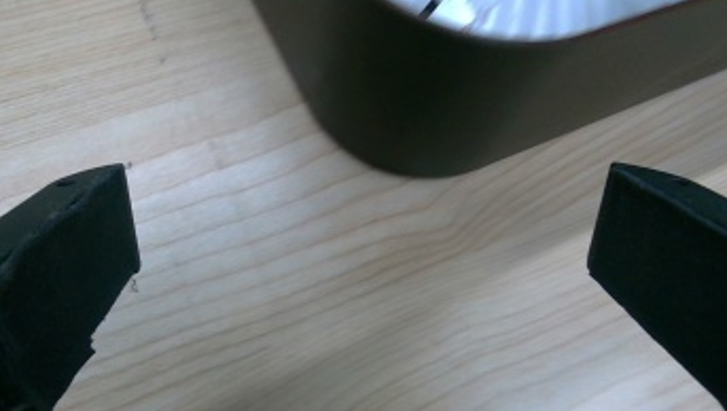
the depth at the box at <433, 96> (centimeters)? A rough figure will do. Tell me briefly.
About 11 cm from the camera.
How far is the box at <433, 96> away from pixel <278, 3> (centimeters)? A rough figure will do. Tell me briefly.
approx 7 cm
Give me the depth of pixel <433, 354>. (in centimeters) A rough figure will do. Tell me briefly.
Around 13 cm.
